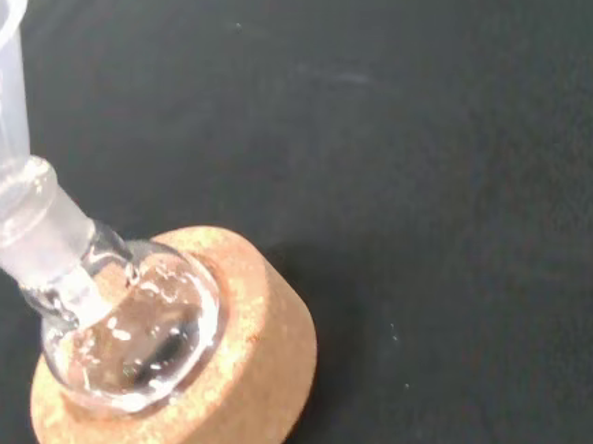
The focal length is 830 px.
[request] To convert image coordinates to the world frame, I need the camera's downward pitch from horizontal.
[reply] Roughly 40°.
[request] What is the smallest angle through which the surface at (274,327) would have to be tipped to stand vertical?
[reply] Roughly 3°.
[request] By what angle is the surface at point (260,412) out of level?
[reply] Roughly 89°.
